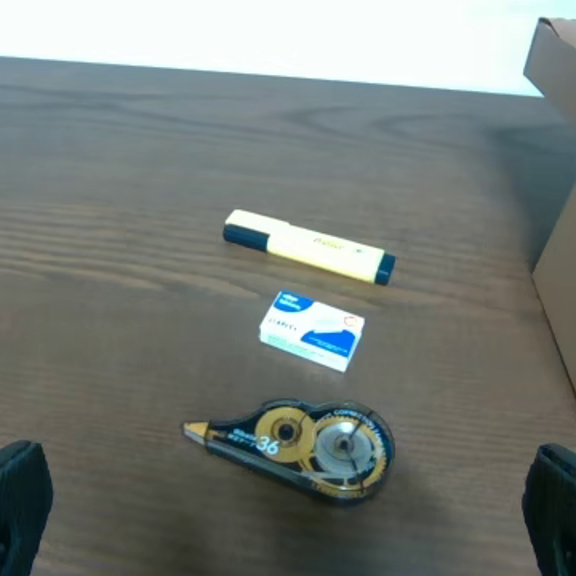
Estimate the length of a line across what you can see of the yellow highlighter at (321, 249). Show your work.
Physical size: about 11.4 cm
Edge pixels: (227, 222), (391, 270)
Size in the image = sqrt((391 - 227)^2 + (270 - 222)^2) = 171 px
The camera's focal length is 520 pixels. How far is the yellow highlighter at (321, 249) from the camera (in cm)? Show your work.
Depth = focal length * physical size / size in the image = 520 * 11.4 / 171 = 34.7 cm
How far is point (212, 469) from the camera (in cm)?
24.2
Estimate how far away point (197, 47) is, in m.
0.570
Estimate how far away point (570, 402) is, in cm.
27.9
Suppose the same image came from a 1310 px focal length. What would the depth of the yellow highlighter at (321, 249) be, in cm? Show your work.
Depth = focal length * physical size / size in the image = 1310 * 11.4 / 171 = 87.3 cm
